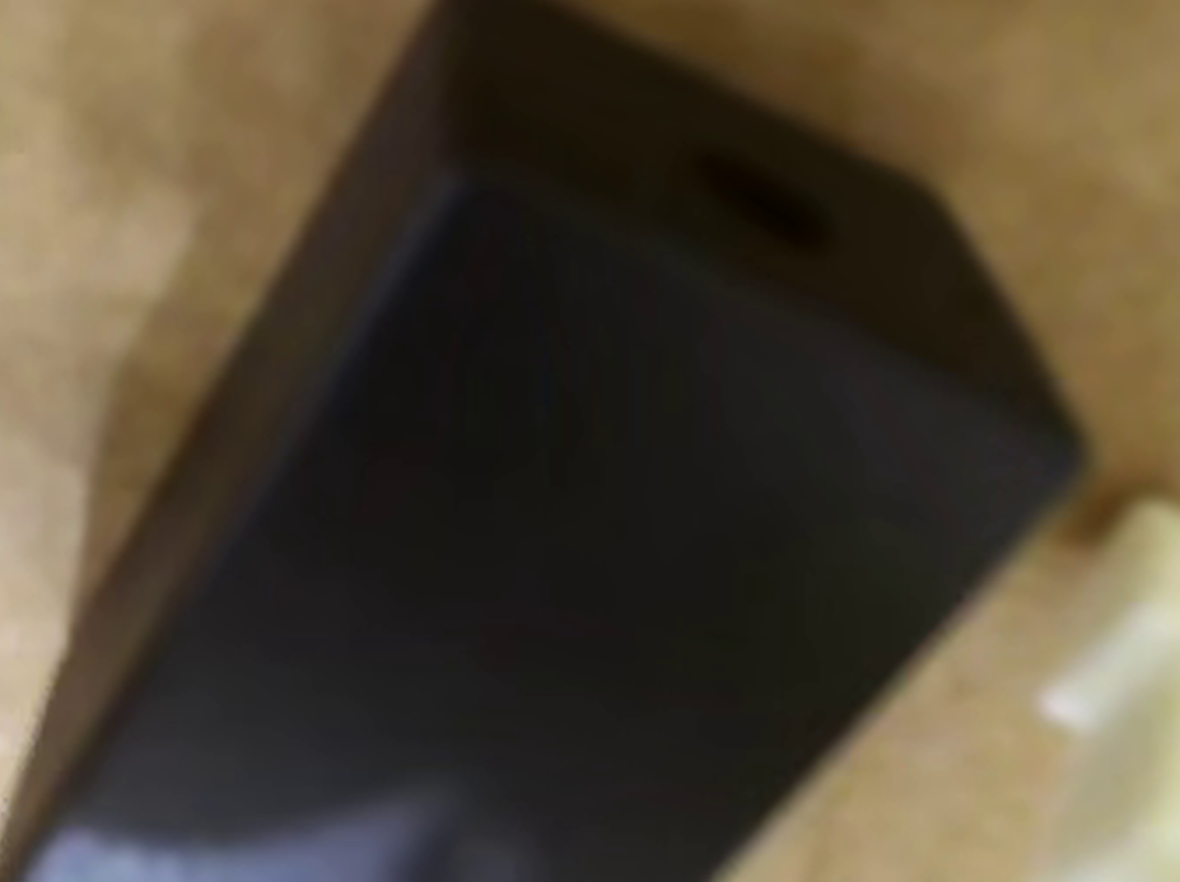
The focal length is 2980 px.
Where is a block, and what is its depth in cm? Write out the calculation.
Location: (628, 421)
Endpoints: (204, 416), (814, 767)
Apparent size = sqrt((814 - 204)^2 + (767 - 416)^2) = 704 px
True size ≈ 2.6 cm
Depth = focal length * true size / apparent size = 2980 * 2.6 / 704 = 11.0 cm
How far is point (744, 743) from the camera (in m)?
0.105
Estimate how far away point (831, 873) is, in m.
0.130
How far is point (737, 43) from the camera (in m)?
0.111
